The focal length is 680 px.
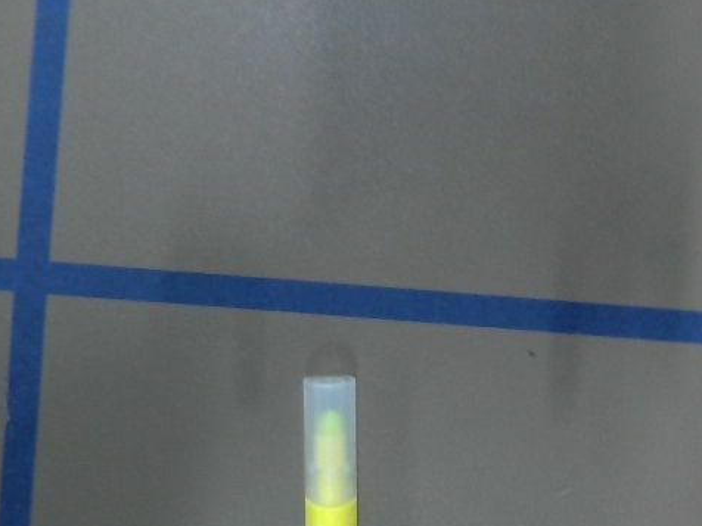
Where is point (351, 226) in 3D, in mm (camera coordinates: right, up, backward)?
(0, 11, -208)

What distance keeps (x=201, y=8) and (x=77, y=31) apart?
0.038 metres

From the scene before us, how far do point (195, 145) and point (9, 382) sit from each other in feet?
0.304

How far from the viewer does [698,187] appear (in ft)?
0.690

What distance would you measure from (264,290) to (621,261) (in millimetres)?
110

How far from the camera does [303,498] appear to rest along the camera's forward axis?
0.209 m

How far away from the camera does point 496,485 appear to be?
0.692 feet

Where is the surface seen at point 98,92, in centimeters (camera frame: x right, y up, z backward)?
(-7.6, 5.2, -20.5)

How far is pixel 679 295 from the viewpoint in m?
0.211

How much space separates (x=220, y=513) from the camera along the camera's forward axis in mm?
209

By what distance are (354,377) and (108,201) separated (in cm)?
9.2

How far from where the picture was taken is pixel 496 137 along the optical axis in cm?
20.8

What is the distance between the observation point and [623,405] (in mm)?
211

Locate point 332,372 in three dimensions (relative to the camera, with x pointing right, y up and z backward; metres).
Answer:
(-0.006, -0.034, -0.209)

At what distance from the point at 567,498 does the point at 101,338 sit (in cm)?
15.2

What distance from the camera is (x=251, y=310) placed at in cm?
20.7

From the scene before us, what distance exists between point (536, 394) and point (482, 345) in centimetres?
2.2

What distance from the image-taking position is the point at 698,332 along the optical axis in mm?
211
